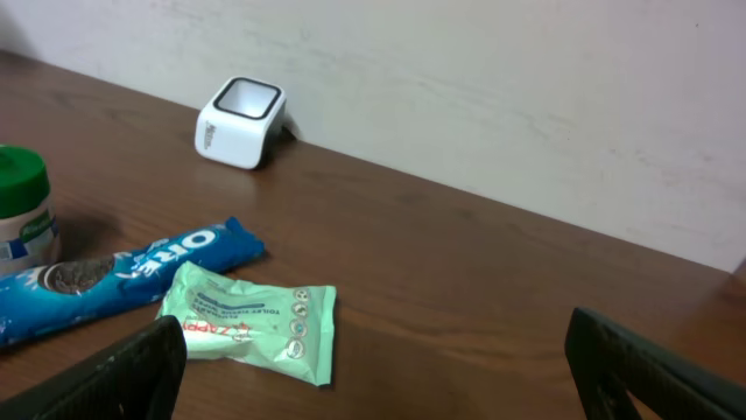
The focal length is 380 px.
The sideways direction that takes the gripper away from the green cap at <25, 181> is right.
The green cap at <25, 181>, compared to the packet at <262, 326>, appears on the left side in the image.
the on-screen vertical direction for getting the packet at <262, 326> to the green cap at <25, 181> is up
